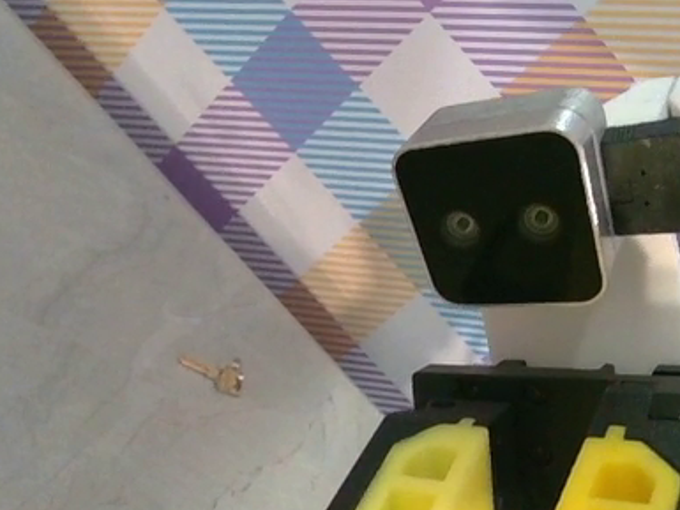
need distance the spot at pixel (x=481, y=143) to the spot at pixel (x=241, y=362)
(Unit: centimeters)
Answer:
42.1 centimetres
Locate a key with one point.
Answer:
(x=211, y=376)
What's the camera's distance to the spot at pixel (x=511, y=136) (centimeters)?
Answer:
13.5 centimetres
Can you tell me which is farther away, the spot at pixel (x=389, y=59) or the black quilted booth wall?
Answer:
I can't spot any black quilted booth wall.
